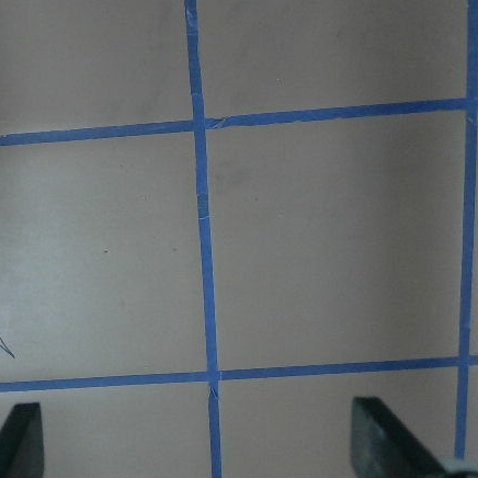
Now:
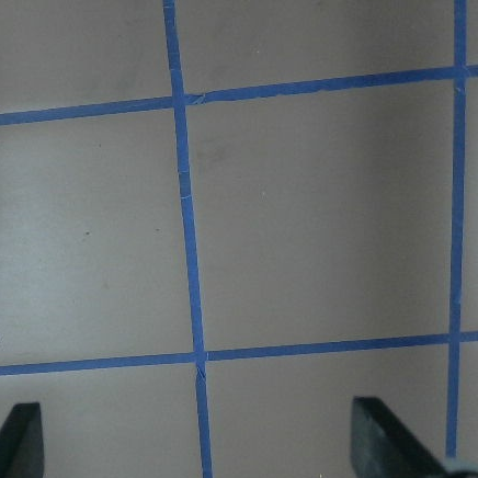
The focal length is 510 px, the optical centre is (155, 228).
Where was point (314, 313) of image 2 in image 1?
[326, 334]
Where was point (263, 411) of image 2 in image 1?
[275, 431]
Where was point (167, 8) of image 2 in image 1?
[190, 35]
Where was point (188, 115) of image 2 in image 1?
[207, 139]
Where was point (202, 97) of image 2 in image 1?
[222, 121]
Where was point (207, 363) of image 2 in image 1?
[220, 382]
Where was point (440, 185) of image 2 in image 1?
[451, 212]
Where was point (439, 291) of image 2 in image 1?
[449, 315]
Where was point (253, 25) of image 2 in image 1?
[274, 54]
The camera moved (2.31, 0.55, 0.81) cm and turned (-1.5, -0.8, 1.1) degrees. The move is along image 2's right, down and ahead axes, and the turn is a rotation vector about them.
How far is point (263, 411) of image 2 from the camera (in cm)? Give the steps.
In image 1: (275, 431)
Lens distortion: small
Corrected for the turn = (275, 431) rotated by (1.5, 0.8, -1.1) degrees = (285, 414)
Parallax in x = 285 − 263 = 22 px
Pixels from centre = 285 − 155 = 130 px
Depth = (focal length × move right − pixels from centre × move ahead) ÷ parallax = (510 × 2.31 − 130 × 0.81) ÷ 22 = (1178.1 − 105.3) ÷ 22 = 1072.8 ÷ 22 = 48.8 cm
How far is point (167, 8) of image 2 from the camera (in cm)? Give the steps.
In image 1: (190, 35)
Lens distortion: small
Corrected for the turn = (190, 35) rotated by (1.5, 0.8, -1.1) degrees = (194, 19)
Parallax in x = 194 − 167 = 27 px
Pixels from centre = 194 − 155 = 39 px
Depth = (focal length × move right − pixels from centre × move ahead) ÷ parallax = (510 × 2.31 − 39 × 0.81) ÷ 27 = (1178.1 − 31.59) ÷ 27 = 1146.51 ÷ 27 = 42.5 cm
